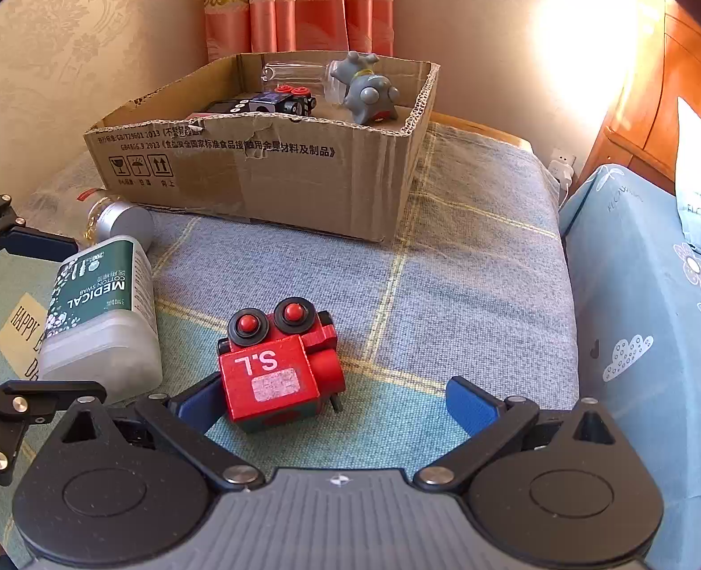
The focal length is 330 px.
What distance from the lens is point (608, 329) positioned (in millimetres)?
508

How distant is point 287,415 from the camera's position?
12.4 centimetres

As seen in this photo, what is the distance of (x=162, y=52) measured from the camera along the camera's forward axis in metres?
0.387

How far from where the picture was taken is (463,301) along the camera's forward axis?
18.5 centimetres

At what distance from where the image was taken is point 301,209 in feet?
0.643

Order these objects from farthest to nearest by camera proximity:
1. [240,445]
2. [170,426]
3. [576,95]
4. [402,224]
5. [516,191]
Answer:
[576,95] > [516,191] > [402,224] > [240,445] > [170,426]

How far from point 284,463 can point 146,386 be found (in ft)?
0.245

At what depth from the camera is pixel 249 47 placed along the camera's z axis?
44.9cm

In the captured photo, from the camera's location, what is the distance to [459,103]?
2.933 feet

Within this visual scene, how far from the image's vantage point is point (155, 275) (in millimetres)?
189

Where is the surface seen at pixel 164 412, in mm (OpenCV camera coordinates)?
(-51, 34, 75)

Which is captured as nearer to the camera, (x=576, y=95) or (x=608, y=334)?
(x=608, y=334)

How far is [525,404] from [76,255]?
0.226 metres

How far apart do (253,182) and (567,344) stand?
213 millimetres

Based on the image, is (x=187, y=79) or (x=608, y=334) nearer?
(x=187, y=79)

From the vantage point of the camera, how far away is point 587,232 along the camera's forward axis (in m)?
0.697

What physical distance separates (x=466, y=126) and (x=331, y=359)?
35.2 centimetres

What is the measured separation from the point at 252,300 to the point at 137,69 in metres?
0.483

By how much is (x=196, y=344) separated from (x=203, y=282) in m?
0.043

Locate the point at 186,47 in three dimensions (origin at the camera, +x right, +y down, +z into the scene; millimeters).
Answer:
(-288, -433, 427)

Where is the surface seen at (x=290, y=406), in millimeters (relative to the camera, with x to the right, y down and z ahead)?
(-22, 46, 118)

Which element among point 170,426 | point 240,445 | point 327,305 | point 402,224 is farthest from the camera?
point 402,224

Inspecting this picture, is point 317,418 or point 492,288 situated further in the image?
point 492,288
